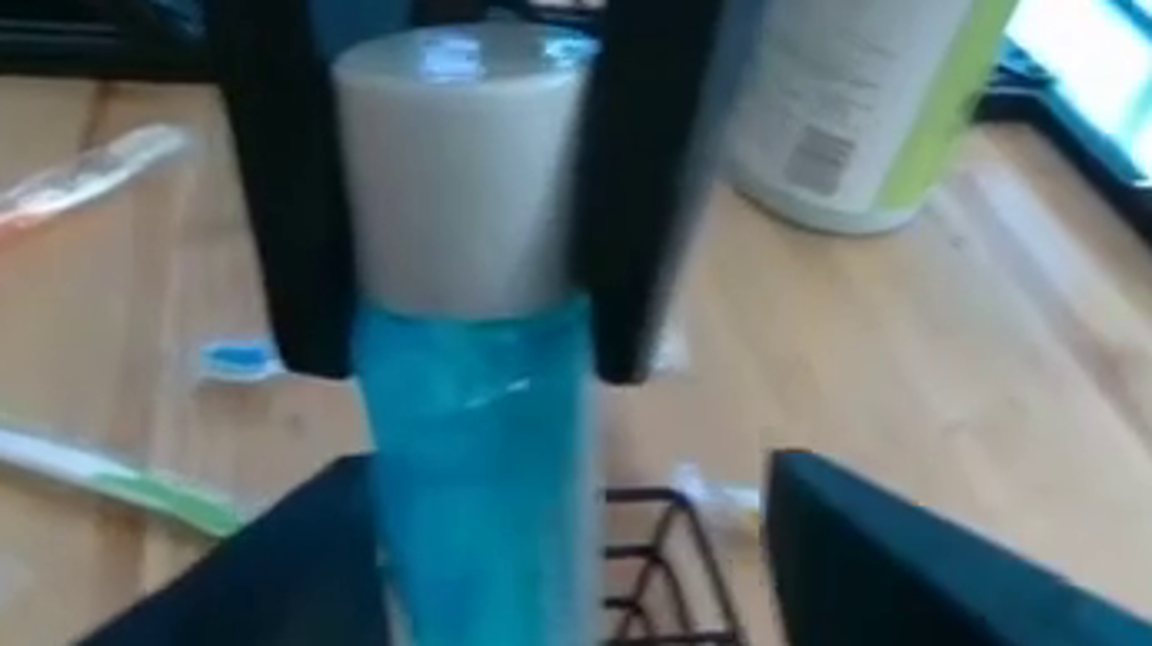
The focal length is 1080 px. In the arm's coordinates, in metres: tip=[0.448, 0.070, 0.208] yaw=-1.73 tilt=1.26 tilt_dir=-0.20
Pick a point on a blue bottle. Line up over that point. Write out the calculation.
Blue bottle: at (477, 544)
Where the gripper would land: (591, 488)
Error right in the picture ≈ -0.012 m
Error up in the picture ≈ -0.013 m
Picture right, in the arm's axes = (cos(yaw), sin(yaw)) = (cos(-1.73), sin(-1.73)) = (-0.159, -0.987)
Picture up, in the arm's axes = (-sin(yaw), cos(yaw)) = (0.987, -0.159)
Move = error right * picture right + error up * picture up = -0.012 * (-0.159, -0.987) + (-0.013) * (0.987, -0.159) = (-0.011, 0.014) m
Goal = tip + move = (0.448, 0.070) + (-0.011, 0.014) = (0.437, 0.084) m
Length of the move = sqrt((-0.011)^2 + 0.014^2) = 0.018 m
Lined up before the move (within 0.02 m)? 0.018 < 0.02, so yes
